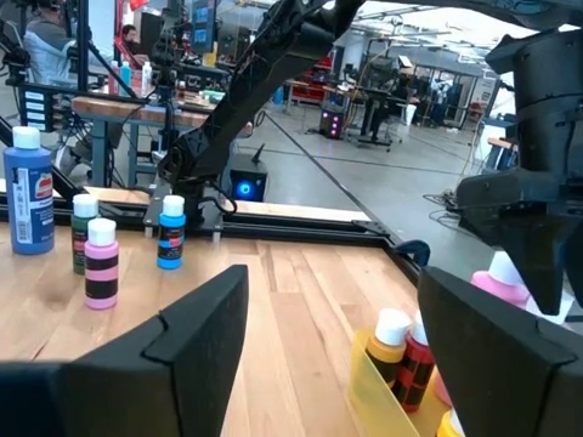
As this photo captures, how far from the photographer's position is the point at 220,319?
7.9 centimetres

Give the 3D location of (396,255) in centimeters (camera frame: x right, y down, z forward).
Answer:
(18.6, 6.5, 69.4)

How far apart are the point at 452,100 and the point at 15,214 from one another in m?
6.032

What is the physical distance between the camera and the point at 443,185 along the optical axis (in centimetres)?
496.4

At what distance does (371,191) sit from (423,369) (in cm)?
400.2

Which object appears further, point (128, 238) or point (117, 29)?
point (117, 29)

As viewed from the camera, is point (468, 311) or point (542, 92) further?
point (542, 92)

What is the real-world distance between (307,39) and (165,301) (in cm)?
35.0

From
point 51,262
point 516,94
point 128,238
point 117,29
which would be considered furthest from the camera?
point 117,29

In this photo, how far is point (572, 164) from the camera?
26.9 cm

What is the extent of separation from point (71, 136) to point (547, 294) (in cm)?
210.5

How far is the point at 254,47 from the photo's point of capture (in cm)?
48.4

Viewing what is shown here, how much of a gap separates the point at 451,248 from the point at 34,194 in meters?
3.086

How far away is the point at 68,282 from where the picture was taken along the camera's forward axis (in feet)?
1.601

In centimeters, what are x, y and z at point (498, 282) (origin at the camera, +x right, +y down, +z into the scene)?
(18.7, 5.8, 35.1)

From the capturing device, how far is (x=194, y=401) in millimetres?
68

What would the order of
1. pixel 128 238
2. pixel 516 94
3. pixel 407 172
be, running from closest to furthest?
pixel 516 94
pixel 128 238
pixel 407 172

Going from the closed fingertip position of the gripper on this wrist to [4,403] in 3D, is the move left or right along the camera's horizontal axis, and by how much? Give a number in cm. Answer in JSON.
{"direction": "left", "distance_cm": 3.8}

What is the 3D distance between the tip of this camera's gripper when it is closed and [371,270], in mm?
564

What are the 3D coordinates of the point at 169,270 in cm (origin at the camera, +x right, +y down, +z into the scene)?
(-16.9, 7.1, 55.0)

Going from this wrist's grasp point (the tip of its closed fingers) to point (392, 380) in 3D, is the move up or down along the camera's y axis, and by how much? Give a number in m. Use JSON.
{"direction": "down", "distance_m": 0.131}

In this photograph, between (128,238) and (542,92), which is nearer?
(542,92)

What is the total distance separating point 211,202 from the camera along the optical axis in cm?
70.8

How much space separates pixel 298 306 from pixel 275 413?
178 millimetres

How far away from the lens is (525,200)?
0.770 ft

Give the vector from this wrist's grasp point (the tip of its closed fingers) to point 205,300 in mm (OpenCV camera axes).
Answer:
(-31, -1, -28)

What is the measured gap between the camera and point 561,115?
0.276m
